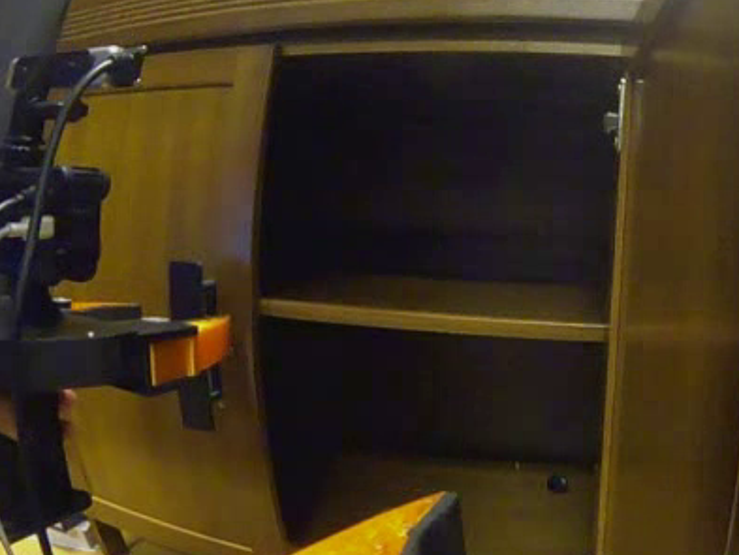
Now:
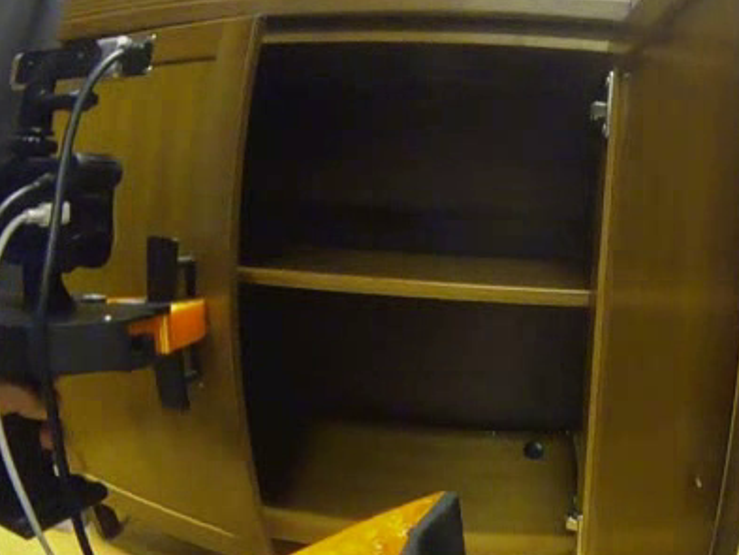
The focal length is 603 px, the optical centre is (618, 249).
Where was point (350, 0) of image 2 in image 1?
[351, 8]
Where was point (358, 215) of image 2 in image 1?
[376, 237]
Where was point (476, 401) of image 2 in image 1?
[503, 430]
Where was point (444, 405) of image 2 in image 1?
[470, 434]
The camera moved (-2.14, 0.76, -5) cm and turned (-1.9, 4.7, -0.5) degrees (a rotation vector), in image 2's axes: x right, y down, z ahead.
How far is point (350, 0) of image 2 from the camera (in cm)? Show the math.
Match in image 1: (351, 8)
Lens distortion: too large to triangulate
Depth by eye ≈ 40.5 cm
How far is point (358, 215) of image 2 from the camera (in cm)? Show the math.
Match in image 1: (376, 237)
Lens distortion: too large to triangulate
Depth by eye ≈ 75.0 cm
